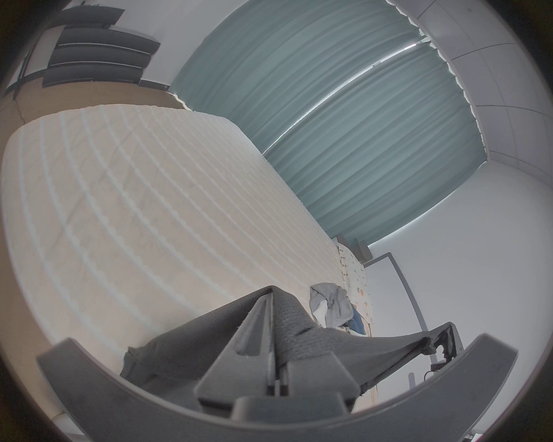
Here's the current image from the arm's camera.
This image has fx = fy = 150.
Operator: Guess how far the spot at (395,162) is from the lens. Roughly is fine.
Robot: That's 123 cm.
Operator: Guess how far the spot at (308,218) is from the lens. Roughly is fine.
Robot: That's 124 cm.
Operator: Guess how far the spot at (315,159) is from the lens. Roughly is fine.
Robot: That's 144 cm.
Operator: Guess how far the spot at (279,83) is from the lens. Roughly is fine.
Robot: That's 115 cm.
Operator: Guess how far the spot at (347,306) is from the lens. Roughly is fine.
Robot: That's 60 cm.
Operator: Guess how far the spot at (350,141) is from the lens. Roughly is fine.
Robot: That's 127 cm.
